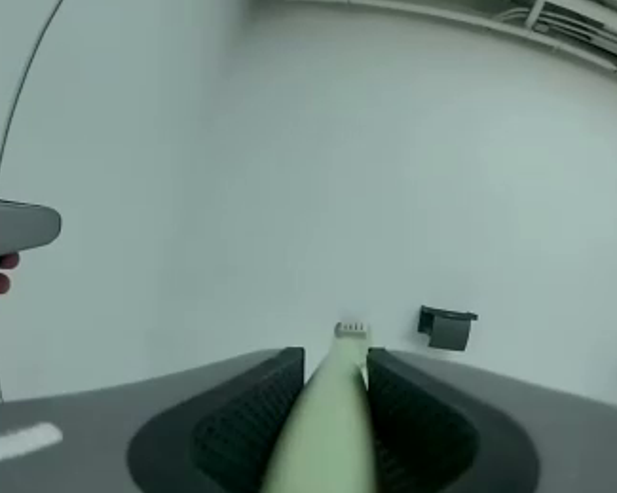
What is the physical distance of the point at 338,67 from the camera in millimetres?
1171

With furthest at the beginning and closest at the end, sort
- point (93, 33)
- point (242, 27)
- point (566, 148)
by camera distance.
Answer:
point (242, 27), point (566, 148), point (93, 33)

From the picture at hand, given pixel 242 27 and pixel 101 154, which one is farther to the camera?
pixel 242 27

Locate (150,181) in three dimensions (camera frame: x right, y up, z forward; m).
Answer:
(-0.588, 0.230, 0.985)

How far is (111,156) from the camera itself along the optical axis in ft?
2.538

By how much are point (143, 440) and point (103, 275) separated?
102.6 cm

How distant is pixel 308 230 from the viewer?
3.531 ft

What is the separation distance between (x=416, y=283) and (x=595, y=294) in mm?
791

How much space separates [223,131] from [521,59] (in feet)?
5.061

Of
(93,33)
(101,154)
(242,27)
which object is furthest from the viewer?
(242,27)

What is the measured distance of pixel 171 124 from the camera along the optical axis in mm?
1006

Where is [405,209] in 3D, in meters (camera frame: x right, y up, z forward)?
(0.364, 0.135, 1.034)

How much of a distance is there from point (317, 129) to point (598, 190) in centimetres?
131.5

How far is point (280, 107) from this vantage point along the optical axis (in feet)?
3.869

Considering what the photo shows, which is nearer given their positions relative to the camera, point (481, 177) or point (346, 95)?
point (481, 177)

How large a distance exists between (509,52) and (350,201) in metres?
1.192

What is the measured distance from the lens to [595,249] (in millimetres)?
882

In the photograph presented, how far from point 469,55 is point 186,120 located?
136.7cm

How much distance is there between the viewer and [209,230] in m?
1.136

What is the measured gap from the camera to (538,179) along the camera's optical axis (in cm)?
96.4

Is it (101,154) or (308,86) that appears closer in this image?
(101,154)

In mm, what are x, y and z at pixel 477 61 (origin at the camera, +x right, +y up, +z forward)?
(819, 890, 1079)

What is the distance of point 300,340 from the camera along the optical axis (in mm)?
1015
